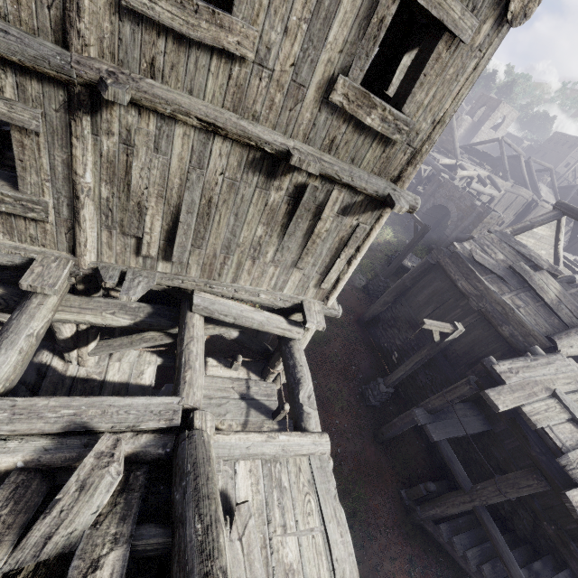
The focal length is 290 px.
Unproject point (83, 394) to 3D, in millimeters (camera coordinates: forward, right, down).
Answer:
(5980, -4252, 2177)

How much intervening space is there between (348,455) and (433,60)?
33.7ft

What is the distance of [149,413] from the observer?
11.7 ft

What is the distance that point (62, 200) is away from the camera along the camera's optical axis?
4047 millimetres

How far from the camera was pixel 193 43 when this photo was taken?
3.20 meters

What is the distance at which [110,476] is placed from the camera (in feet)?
8.87

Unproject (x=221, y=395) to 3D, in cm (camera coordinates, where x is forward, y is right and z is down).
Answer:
(729, -170, 268)

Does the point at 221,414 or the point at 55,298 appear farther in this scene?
the point at 221,414

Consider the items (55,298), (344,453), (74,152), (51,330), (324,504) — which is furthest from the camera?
(344,453)

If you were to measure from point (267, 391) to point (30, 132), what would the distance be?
7.02m

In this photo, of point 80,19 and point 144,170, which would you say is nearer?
point 80,19

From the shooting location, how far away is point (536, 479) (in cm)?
637

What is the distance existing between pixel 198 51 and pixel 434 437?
9.90 meters

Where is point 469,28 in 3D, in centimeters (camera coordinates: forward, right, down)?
(342, 213, -308)

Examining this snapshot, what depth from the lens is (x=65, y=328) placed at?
5.30 m

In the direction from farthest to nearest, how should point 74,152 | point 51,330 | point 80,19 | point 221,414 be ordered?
point 221,414
point 51,330
point 74,152
point 80,19

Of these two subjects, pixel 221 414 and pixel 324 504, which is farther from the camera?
pixel 221 414

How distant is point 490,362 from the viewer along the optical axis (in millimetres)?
7316

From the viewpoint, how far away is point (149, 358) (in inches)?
278

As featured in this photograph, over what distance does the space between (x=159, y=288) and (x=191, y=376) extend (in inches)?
77.3

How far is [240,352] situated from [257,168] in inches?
305

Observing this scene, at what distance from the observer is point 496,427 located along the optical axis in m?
9.09

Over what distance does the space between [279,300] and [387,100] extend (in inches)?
163
